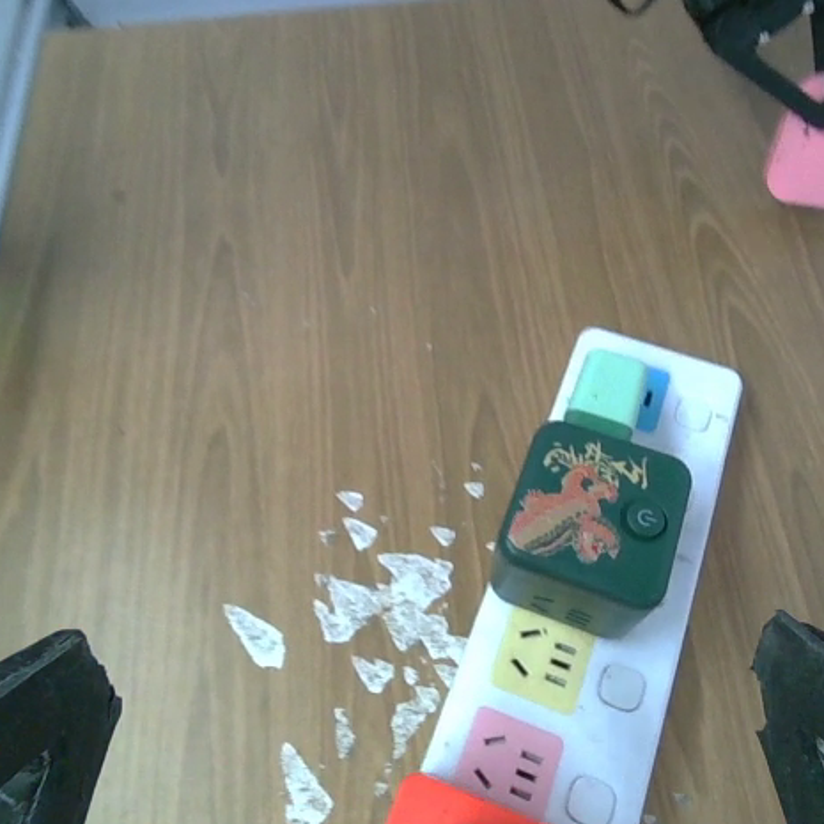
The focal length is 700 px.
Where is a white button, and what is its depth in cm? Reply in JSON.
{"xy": [590, 796], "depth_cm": 24.4}
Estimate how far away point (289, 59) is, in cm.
47.2
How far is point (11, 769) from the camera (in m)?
0.072
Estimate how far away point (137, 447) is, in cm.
34.3
